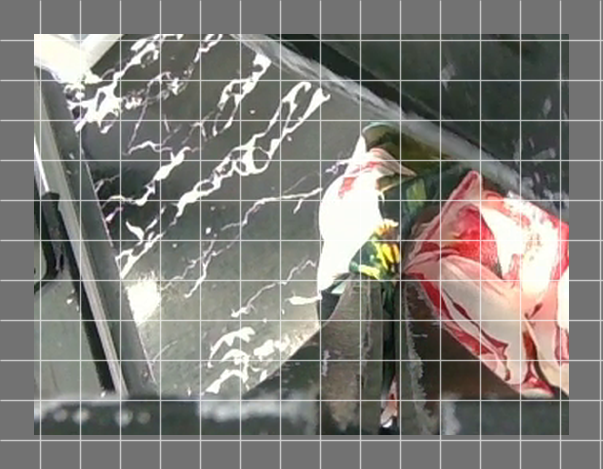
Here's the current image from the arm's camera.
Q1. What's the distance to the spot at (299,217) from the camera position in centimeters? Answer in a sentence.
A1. The spot at (299,217) has a depth from the camera of 39.8 centimetres.

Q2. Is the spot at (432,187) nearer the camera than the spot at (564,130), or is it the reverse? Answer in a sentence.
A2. For the spot at (432,187) versus the spot at (564,130), closer to the camera is the spot at (564,130).

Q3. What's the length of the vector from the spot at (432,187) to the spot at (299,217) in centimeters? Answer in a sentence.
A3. The spot at (432,187) and the spot at (299,217) are 25.6 centimetres apart.

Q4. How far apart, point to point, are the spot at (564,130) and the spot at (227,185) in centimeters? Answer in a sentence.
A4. Taking depth into account, the spot at (564,130) and the spot at (227,185) are 34.0 centimetres apart.

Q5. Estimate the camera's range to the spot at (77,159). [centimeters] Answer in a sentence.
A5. From the lens, the spot at (77,159) is about 52.7 centimetres away.

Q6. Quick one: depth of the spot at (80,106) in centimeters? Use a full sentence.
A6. The distance from the camera to the spot at (80,106) comes out to 53.6 centimetres.

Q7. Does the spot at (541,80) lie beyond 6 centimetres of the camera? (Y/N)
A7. Y

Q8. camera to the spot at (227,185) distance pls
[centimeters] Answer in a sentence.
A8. The photo places the spot at (227,185) at a depth of 43.4 centimetres.

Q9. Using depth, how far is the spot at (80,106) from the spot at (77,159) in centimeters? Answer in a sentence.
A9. The distance from the spot at (80,106) to the spot at (77,159) is 4.5 centimetres.

